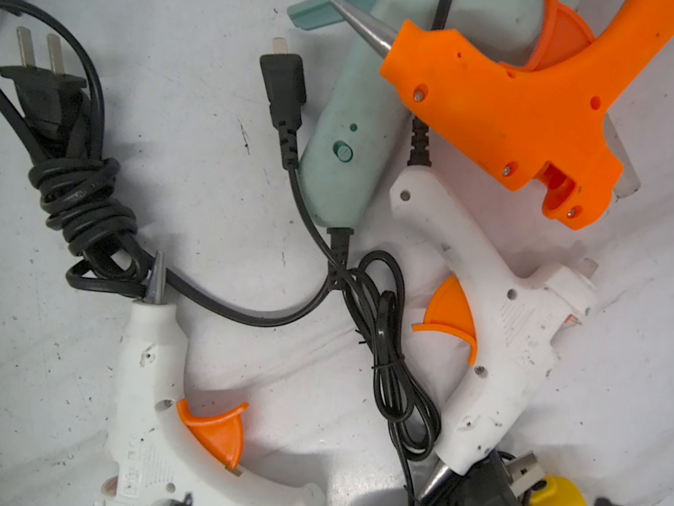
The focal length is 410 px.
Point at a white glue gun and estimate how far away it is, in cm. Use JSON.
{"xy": [505, 313], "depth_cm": 18.8}
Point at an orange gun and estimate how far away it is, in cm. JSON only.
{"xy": [521, 118], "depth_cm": 15.7}
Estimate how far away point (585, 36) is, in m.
0.17
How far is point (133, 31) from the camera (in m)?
0.20
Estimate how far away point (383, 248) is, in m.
0.21
